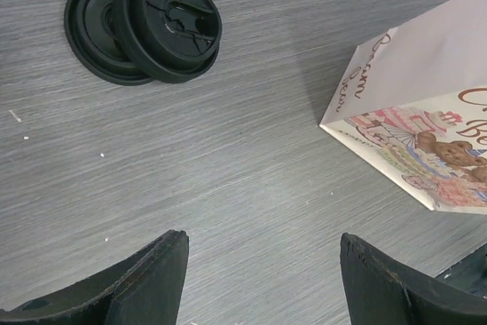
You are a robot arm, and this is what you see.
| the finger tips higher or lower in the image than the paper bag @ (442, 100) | Lower |
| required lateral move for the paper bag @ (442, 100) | Right |
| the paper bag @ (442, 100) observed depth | 0.252 meters |
